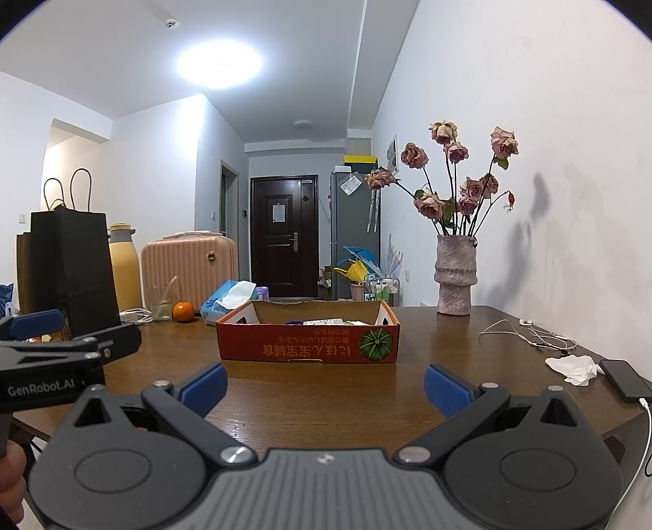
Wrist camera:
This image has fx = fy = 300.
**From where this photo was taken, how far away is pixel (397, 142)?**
2.30 meters

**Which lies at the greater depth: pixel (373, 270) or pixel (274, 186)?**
pixel (274, 186)

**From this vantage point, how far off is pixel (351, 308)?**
0.73 meters

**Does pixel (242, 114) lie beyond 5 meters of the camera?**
no

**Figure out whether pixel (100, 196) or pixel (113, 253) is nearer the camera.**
pixel (113, 253)

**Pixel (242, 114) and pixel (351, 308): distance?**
3.78 meters

